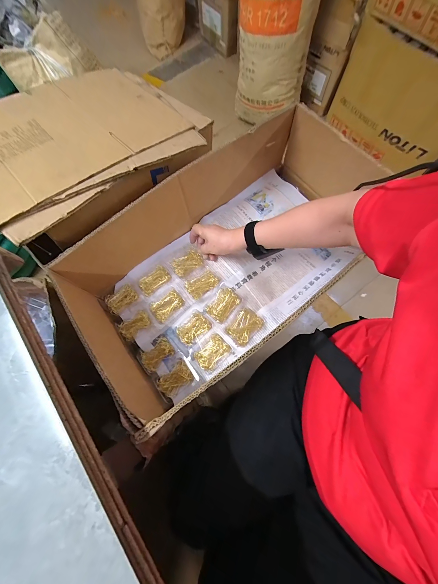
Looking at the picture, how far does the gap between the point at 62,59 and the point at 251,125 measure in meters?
1.046

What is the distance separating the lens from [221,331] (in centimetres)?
49.0

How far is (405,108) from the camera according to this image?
99.9cm

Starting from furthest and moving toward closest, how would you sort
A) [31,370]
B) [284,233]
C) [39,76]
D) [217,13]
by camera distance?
1. [217,13]
2. [39,76]
3. [284,233]
4. [31,370]

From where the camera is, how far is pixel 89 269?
45.8 centimetres

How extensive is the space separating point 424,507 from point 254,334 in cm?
33.0

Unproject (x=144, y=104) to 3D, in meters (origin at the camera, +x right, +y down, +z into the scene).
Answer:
(-0.183, -0.457, 0.560)

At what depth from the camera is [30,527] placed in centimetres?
23.1

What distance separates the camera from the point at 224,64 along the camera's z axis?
176.0 centimetres

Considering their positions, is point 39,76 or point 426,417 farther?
point 39,76

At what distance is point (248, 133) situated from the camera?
0.449 metres

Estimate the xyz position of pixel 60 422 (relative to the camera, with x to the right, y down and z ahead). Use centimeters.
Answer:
(-18.0, 14.8, 26.0)

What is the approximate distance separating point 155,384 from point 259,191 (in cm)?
54.0

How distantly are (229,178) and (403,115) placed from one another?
1.058 metres

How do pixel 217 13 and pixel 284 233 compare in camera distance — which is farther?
pixel 217 13

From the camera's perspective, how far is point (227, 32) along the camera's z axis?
169.7 centimetres

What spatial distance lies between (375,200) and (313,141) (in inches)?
10.54

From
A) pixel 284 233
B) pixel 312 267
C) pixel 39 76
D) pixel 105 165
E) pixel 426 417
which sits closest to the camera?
pixel 426 417

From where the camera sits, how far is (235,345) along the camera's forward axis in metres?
0.483

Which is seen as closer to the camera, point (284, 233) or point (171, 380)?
point (284, 233)

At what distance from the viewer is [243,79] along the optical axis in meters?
1.246

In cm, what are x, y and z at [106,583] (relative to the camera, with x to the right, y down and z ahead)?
(-10.7, 27.7, 21.7)

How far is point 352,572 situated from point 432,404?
0.345 meters
